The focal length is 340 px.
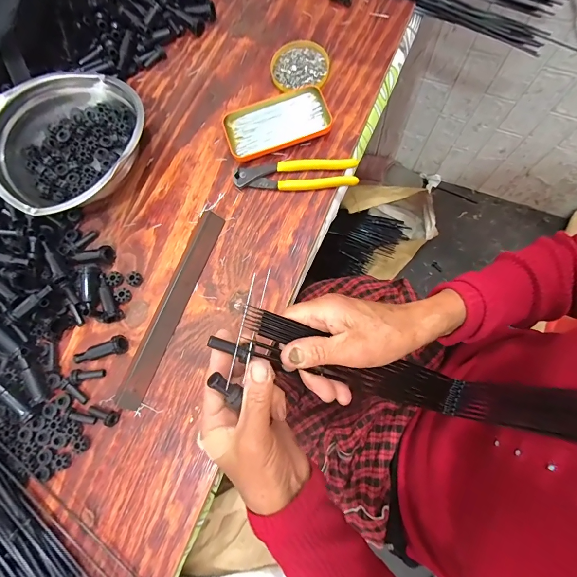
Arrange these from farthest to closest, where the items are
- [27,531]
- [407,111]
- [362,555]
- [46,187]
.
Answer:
[407,111] > [46,187] > [27,531] > [362,555]

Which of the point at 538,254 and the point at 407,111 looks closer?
the point at 538,254

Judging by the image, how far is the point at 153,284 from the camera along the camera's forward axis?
17.62 inches

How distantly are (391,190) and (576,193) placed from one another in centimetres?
63.1

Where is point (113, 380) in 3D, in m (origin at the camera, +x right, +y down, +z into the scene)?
(-0.223, 0.116, 0.427)

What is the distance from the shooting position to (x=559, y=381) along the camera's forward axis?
229mm

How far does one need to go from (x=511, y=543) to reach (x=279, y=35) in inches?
25.80

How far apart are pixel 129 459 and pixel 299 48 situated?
608 millimetres

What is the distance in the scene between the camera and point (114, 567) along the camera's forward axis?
37.7cm

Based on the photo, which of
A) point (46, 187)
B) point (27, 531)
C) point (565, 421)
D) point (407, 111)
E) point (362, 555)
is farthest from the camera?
point (407, 111)

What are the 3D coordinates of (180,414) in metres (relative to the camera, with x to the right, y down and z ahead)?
(-0.131, 0.153, 0.408)

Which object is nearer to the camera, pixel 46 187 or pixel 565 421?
pixel 565 421

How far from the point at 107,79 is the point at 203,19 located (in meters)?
0.189

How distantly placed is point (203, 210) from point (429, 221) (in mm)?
809

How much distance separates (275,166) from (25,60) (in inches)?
15.22

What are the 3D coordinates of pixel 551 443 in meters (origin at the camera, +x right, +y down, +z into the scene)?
(0.173, 0.102, 0.221)

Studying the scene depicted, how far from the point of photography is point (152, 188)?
48.5 cm

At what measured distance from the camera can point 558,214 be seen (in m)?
1.195

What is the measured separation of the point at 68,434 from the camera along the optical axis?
16.06 inches

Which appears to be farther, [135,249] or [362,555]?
[135,249]

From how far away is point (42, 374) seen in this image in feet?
1.389

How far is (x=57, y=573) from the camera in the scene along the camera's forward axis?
1.207 feet

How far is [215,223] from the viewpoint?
0.450 m
